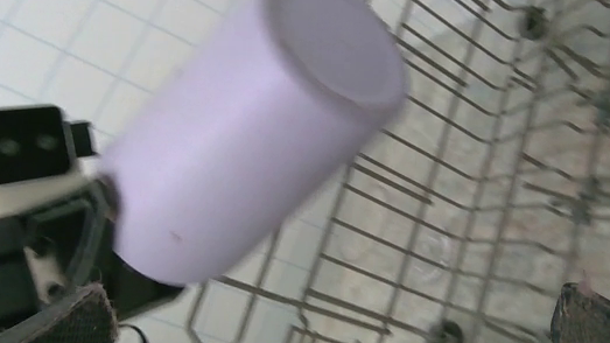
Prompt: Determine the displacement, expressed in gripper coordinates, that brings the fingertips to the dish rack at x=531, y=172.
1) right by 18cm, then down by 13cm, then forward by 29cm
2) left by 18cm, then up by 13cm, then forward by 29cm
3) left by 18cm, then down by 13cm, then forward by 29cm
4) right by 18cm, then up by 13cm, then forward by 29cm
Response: 1

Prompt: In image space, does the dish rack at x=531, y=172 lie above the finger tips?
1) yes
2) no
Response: 1

